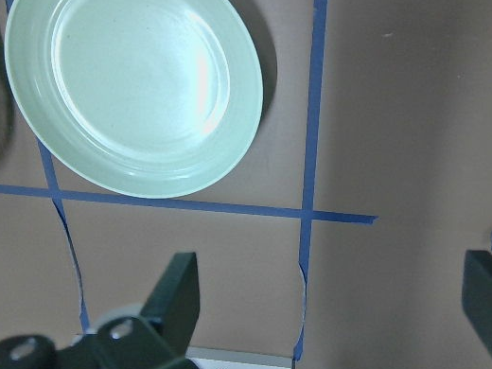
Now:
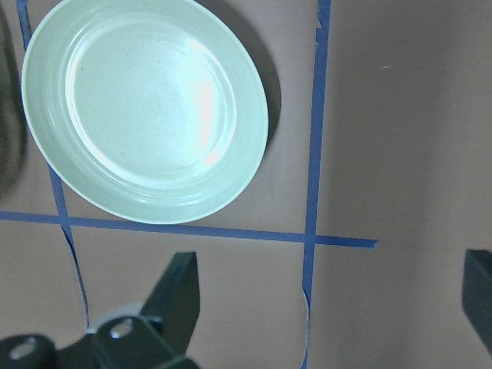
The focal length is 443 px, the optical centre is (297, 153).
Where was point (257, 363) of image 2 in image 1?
[254, 339]
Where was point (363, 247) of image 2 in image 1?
[362, 224]
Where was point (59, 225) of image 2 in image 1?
[50, 199]
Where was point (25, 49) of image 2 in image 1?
[7, 14]
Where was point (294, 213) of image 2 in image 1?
[291, 188]
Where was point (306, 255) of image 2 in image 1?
[302, 231]
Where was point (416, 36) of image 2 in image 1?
[421, 1]
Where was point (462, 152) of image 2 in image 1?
[466, 126]
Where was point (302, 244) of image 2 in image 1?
[299, 220]
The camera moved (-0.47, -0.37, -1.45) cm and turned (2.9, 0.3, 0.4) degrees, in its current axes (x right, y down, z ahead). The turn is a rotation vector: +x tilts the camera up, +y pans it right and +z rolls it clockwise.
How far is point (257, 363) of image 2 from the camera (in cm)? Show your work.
In image 1: (254, 339)
Lens distortion: small
Without the rotation = (254, 339) rotated by (-2.9, -0.3, -0.4) degrees = (252, 366)
Parallax in x = 252 − 257 = -5 px, too small to triangulate
Depth by eye ≈ 48.5 cm
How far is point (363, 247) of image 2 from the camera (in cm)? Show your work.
In image 1: (362, 224)
Lens distortion: small
Without the rotation = (362, 224) rotated by (-2.9, -0.3, -0.4) degrees = (361, 247)
Parallax in x = 361 − 363 = -2 px, too small to triangulate
Depth by eye ≈ 41.3 cm
